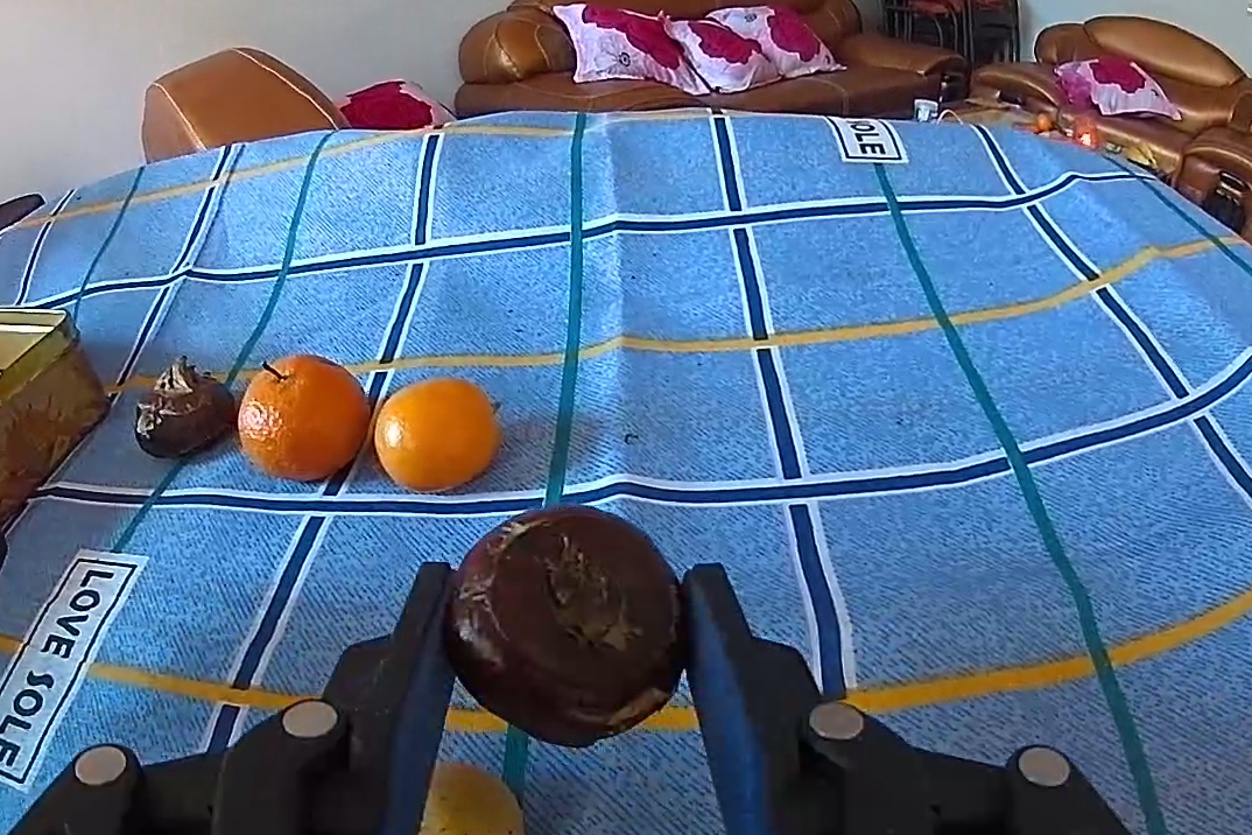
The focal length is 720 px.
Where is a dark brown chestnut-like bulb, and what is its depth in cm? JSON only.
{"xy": [567, 640], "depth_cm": 10.0}
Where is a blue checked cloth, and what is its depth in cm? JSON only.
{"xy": [1007, 440], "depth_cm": 20.8}
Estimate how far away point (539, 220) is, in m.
0.34
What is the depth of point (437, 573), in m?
0.11
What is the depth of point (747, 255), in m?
0.30
